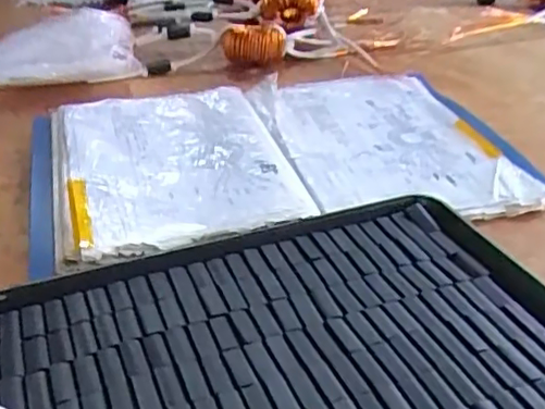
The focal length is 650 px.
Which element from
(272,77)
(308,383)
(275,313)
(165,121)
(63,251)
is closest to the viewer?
(308,383)

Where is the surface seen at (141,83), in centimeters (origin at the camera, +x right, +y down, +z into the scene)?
(-17.3, -16.1, 85.6)

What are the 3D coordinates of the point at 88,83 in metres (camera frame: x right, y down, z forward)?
(-0.235, -0.155, 0.822)

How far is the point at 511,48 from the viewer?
937 millimetres

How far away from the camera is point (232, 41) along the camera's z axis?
0.867 m

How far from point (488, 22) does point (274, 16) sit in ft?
1.007

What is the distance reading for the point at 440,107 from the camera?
2.509ft

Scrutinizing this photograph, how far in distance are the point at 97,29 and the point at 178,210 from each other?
40.3 centimetres

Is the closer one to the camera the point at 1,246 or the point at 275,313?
the point at 275,313

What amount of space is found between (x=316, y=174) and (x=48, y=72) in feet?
1.232

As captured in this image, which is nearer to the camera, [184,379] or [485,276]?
[184,379]

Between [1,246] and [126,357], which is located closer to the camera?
[126,357]

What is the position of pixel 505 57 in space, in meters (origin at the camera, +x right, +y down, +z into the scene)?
(0.322, -0.204, 0.921)

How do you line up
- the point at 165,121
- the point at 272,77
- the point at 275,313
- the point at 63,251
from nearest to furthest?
the point at 275,313, the point at 63,251, the point at 165,121, the point at 272,77

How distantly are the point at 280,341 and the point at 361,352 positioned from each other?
0.053 meters

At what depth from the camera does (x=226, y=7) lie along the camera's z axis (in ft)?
3.127

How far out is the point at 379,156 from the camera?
0.662m

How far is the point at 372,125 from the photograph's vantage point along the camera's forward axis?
72.3 cm

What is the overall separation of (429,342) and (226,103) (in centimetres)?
39.6

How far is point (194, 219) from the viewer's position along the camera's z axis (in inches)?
21.50

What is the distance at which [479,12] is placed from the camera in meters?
0.983

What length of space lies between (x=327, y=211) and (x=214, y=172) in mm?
124

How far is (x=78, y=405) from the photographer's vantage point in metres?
0.380
